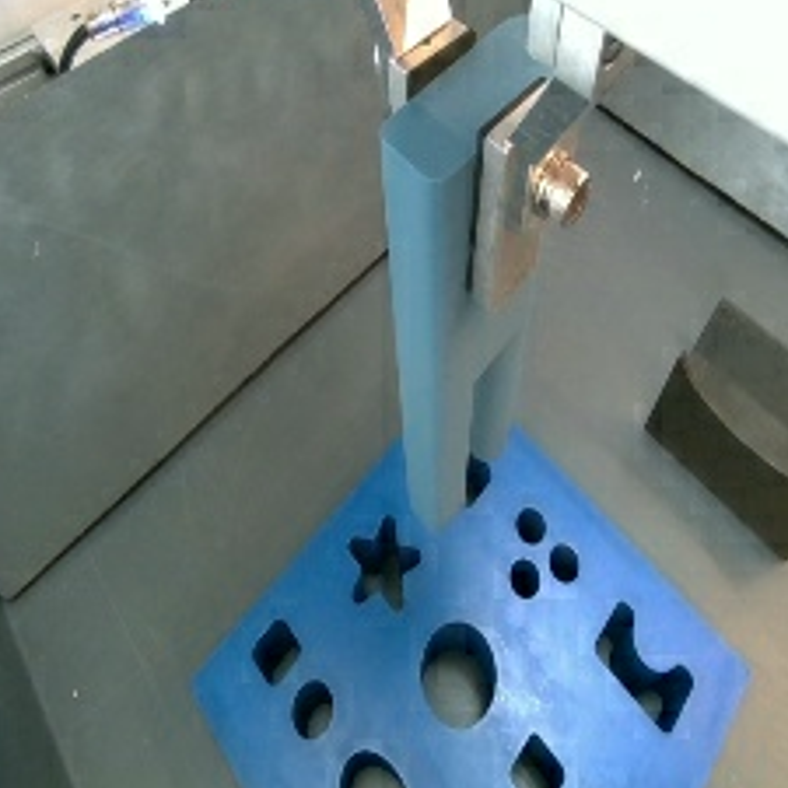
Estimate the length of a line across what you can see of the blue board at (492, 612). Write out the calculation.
Physical size ≈ 26.9 cm
Opposite edges: (246, 612), (698, 612)
Size in pixels = 698 − 246 = 452 px
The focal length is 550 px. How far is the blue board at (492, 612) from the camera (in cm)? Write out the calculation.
Distance from the camera = focal length × physical size ÷ size in pixels = 550 × 26.9 ÷ 452 = 32.7 cm
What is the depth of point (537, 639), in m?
0.32
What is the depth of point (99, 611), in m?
0.37
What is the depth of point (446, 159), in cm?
11.5
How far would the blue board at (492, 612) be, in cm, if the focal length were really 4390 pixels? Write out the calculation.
Distance from the camera = focal length × physical size ÷ size in pixels = 4390 × 26.9 ÷ 452 = 261.3 cm
